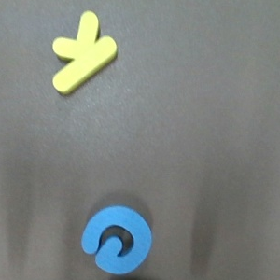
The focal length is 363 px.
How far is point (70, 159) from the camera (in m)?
0.171
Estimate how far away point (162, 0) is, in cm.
16.3
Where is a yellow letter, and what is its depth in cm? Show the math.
Pixel: (83, 51)
Edges: (64, 37), (93, 75)
Size in pixels = √((93 − 64)² + (75 − 37)²) = 48 px
Actual size ≈ 2.1 cm
Distance = focal length × actual size / size in pixels = 363 × 2.1 / 48 = 15.9 cm
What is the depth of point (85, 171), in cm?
17.1
